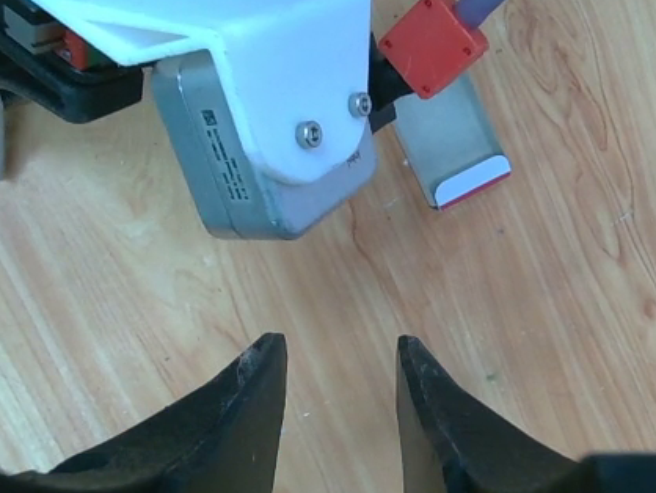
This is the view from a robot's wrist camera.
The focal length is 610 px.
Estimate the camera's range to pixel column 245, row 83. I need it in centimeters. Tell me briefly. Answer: Looking through the camera, pixel column 245, row 83 is about 11.7cm away.
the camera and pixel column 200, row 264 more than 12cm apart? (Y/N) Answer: Y
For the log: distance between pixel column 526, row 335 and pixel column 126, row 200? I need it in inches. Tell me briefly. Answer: Pixel column 526, row 335 and pixel column 126, row 200 are 7.3in apart.
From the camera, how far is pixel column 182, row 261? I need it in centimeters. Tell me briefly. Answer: The camera sees pixel column 182, row 261 at a depth of 25.4cm.
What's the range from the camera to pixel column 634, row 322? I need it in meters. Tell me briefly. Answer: From the lens, pixel column 634, row 322 is about 0.286m away.
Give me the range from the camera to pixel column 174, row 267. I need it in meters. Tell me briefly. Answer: From where the picture was taken, pixel column 174, row 267 is about 0.253m away.
